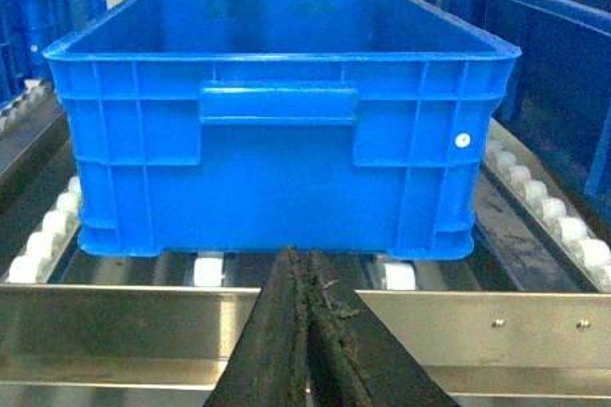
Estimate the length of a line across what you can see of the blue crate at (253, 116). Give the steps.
Real size ≈ 29.2 cm
Edge pixels: (67, 115), (488, 119)
Size in pixels = √((488 − 67)² + (119 − 115)²) = 421 px
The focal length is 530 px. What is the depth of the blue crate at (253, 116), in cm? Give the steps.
Depth = focal length × real size / size in pixels = 530 × 29.2 / 421 = 36.8 cm
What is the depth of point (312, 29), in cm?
75.3
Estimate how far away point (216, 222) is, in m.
0.411
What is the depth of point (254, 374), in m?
0.070
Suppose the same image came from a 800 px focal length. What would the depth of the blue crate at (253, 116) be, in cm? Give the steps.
Depth = focal length × real size / size in pixels = 800 × 29.2 / 421 = 55.5 cm
